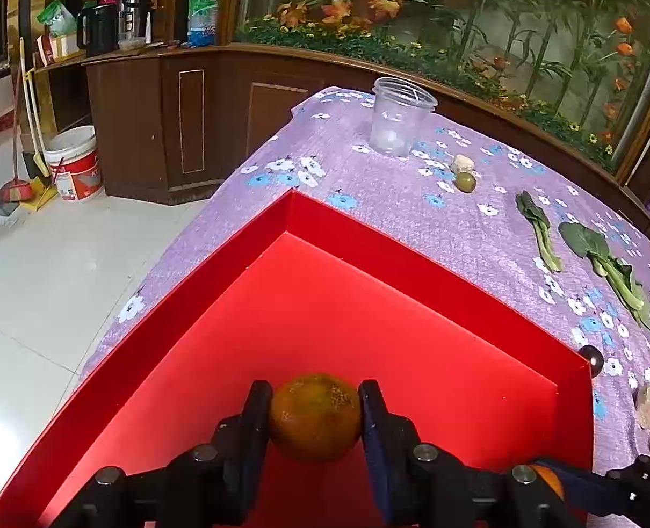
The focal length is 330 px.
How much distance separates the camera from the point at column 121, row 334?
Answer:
Somewhere near 6in.
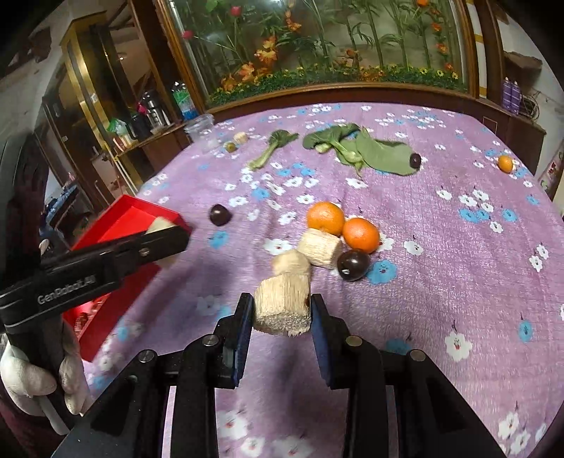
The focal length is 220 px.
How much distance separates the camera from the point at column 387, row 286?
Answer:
Somewhere near 6in.
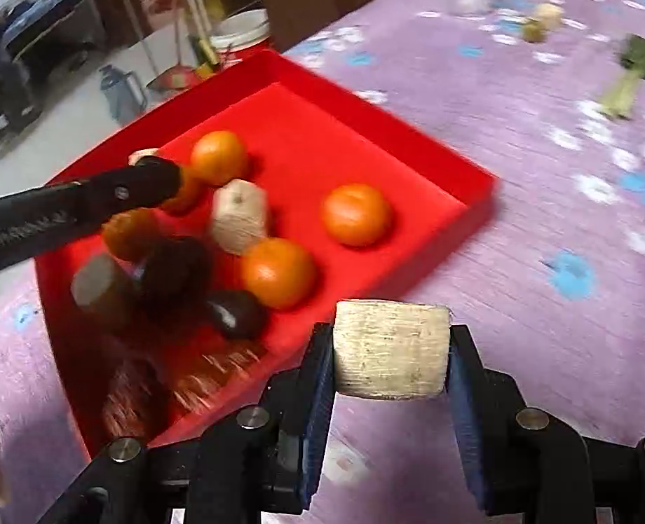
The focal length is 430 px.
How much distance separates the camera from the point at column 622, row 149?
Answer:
Somewhere near 9in.
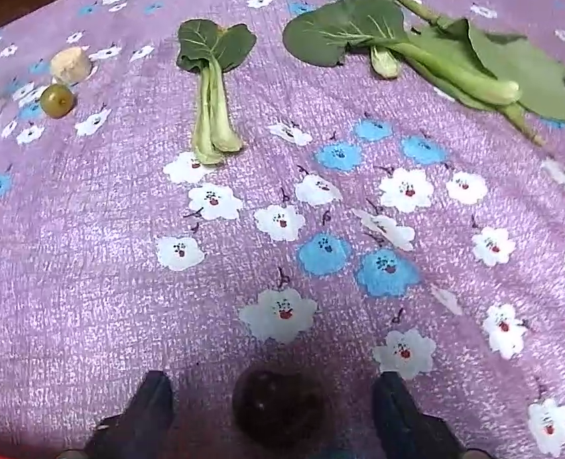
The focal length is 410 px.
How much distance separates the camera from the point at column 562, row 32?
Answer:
Somewhere near 11in.
